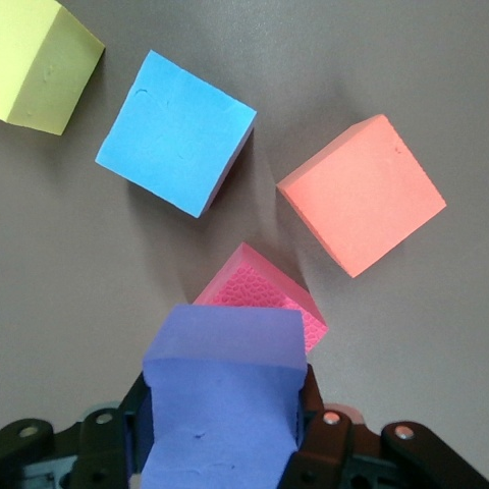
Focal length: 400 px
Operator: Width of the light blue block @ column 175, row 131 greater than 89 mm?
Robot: No
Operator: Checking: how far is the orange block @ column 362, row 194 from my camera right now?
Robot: 0.201 m
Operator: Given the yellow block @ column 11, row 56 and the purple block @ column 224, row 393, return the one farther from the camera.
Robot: The yellow block
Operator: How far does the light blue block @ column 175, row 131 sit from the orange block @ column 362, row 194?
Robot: 0.099 m
